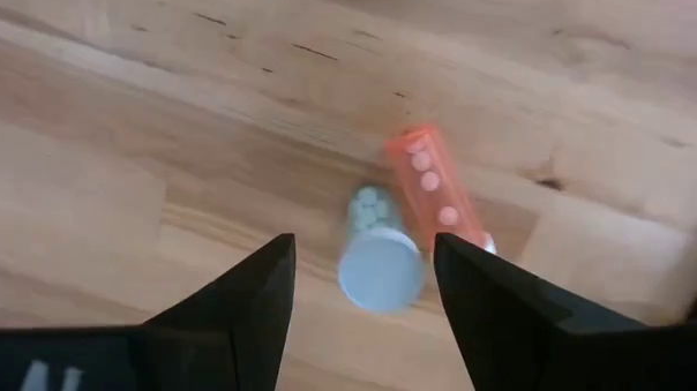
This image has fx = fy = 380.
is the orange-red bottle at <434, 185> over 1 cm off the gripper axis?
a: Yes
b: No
a
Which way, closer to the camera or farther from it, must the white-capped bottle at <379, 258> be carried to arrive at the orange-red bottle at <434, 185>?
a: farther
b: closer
a
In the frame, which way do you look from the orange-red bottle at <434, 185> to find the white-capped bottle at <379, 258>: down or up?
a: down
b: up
a
